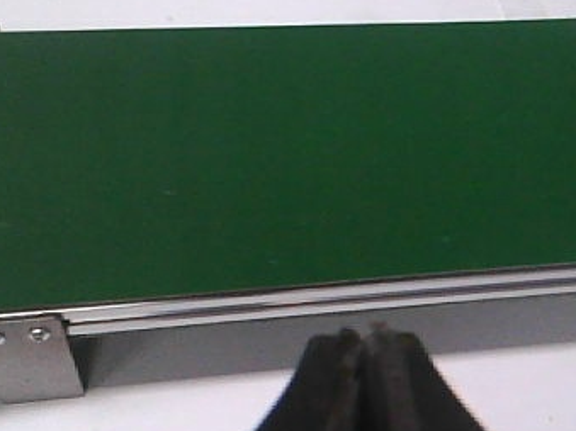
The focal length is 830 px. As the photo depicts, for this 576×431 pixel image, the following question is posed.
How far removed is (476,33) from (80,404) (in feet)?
0.844

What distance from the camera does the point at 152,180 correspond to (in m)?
0.354

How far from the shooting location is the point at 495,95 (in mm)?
392

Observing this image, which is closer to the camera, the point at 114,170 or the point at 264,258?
the point at 264,258

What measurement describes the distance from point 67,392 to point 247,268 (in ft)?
0.332

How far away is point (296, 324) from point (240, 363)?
32 mm

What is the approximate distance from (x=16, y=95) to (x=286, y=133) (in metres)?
0.119

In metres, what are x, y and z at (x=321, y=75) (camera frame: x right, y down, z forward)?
(0.016, -0.067, 0.394)

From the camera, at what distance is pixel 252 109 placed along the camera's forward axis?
380 mm

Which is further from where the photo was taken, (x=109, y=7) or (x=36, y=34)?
(x=109, y=7)

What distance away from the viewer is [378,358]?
0.107 metres

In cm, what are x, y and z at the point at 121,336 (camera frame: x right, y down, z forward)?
(-7.5, 5.5, 38.8)

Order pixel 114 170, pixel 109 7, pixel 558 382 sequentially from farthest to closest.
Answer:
1. pixel 109 7
2. pixel 558 382
3. pixel 114 170

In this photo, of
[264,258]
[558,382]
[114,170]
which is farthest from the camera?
[558,382]

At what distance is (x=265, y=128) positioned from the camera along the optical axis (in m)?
0.373

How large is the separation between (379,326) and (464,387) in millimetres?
60

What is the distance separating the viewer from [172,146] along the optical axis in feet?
1.196

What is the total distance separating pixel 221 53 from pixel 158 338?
0.137 m

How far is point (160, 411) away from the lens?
369 millimetres

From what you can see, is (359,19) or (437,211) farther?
(359,19)

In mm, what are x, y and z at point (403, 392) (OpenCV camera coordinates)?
(13, 21, 97)

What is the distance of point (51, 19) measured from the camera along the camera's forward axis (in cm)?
50.7

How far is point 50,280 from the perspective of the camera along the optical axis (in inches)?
12.75
